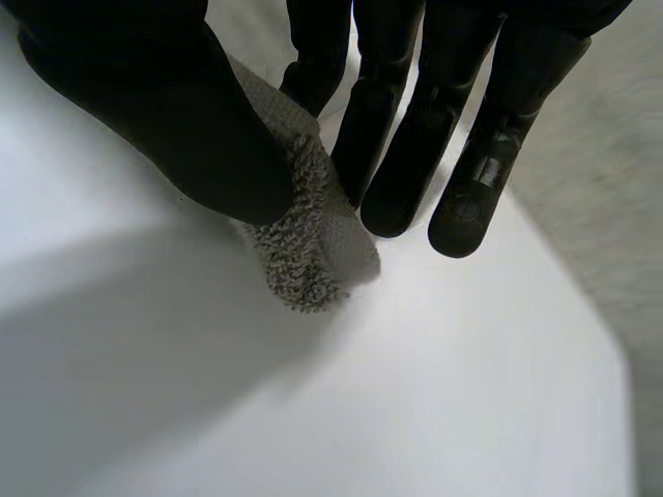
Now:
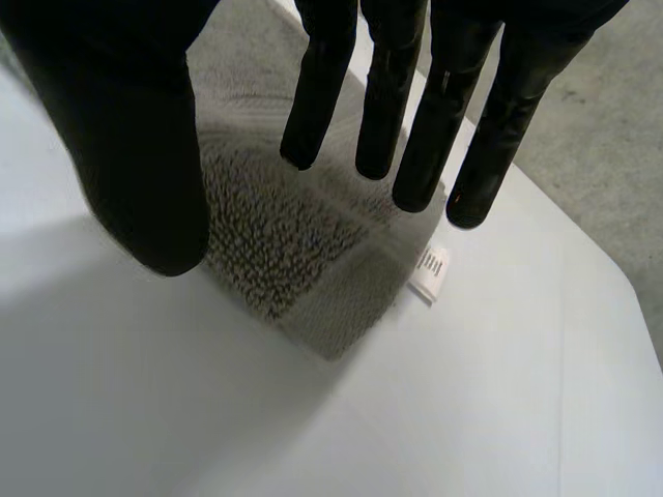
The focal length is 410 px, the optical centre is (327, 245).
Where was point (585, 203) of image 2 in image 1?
[597, 278]
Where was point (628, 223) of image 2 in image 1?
[633, 304]
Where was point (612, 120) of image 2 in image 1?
[635, 210]
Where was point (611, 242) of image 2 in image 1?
[615, 318]
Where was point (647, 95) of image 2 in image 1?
out of view
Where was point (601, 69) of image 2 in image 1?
[632, 163]
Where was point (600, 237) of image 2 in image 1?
[605, 311]
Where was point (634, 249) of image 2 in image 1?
[635, 328]
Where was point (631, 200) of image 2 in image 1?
[639, 284]
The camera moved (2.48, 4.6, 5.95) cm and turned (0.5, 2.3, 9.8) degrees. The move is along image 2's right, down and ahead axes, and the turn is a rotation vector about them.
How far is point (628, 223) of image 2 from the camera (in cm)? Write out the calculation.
Same point in image 1: (633, 304)
Lens distortion: small
Without the rotation = (633, 304) rotated by (-0.5, -2.3, -9.8) degrees = (614, 256)
Shift in y = 256 - 223 = 33 px
Pixels from centre = 256 - 245 = 11 px
Depth = (focal length * move down - pixels from centre * move ahead) / shift = (410 * 4.6 - 11 * 5.95) / 33 = (1886 - 65.45) / 33 = 1820.55 / 33 = 55.2 cm
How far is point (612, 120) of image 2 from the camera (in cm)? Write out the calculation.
Same point in image 1: (635, 210)
Lens distortion: small
Without the rotation = (635, 210) rotated by (-0.5, -2.3, -9.8) degrees = (600, 166)
Shift in y = 166 - 120 = 46 px
Pixels from centre = 166 - 245 = -79 px
Depth = (focal length * move down - pixels from centre * move ahead) / shift = (410 * 4.6 - (-79) * 5.95) / 46 = (1886 - (-470.05)) / 46 = 2356.05 / 46 = 51.2 cm
